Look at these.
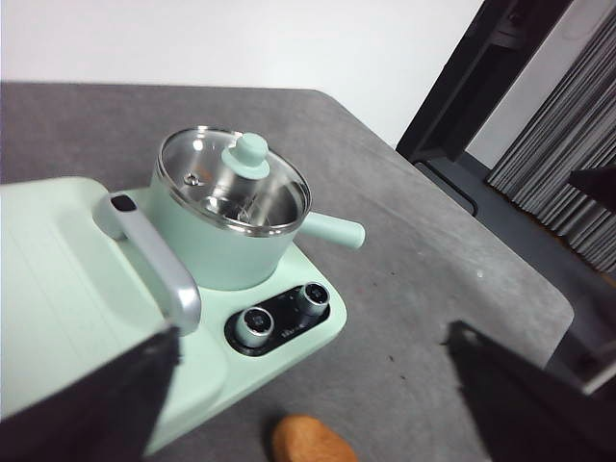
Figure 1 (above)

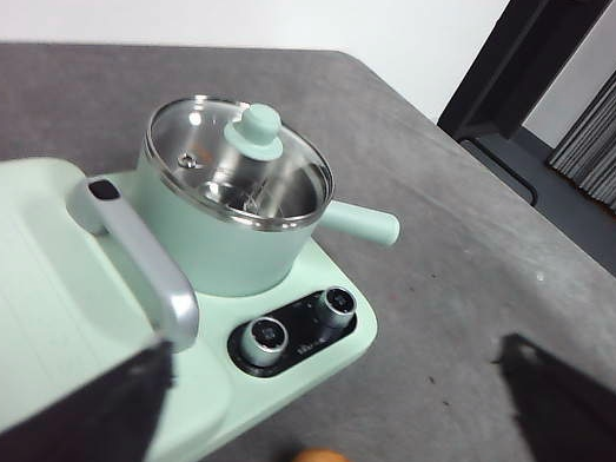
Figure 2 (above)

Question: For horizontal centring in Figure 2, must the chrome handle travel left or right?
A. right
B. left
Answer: A

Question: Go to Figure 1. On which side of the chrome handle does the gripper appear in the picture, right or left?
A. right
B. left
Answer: A

